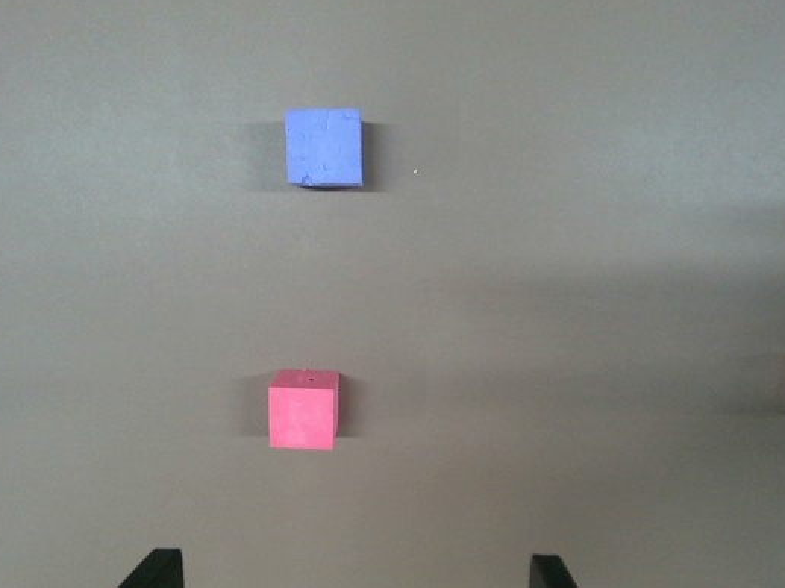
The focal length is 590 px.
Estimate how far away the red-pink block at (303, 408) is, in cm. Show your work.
True size ≈ 7.5 cm
Opposite edges: (303, 370), (303, 447)
Size in pixels = 447 − 370 = 77 px
Distance = focal length × true size / size in pixels = 590 × 7.5 / 77 = 57.5 cm
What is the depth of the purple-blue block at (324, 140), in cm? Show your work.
True size ≈ 6.1 cm
Opposite edges: (324, 109), (324, 187)
Size in pixels = 187 − 109 = 78 px
Distance = focal length × true size / size in pixels = 590 × 6.1 / 78 = 46.1 cm
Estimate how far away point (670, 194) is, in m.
0.556
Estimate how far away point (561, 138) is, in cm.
54.0
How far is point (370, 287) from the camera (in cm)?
57.1
